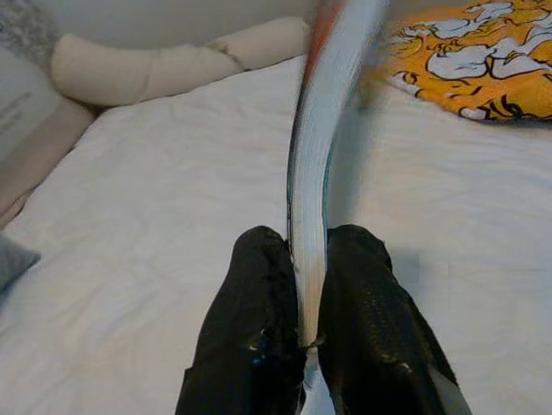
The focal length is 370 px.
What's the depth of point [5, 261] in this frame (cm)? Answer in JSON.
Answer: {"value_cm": 45.9}
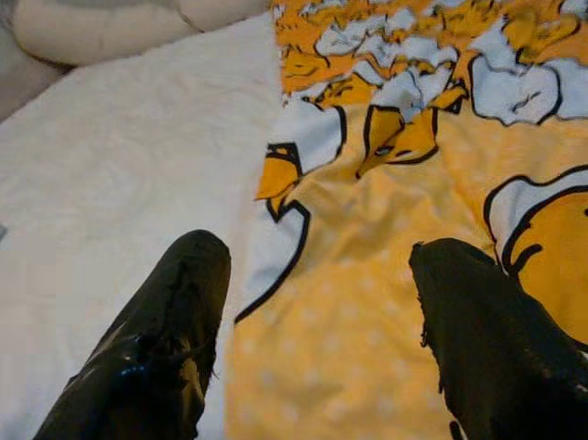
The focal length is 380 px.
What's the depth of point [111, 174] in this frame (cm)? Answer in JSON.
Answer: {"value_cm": 56.8}
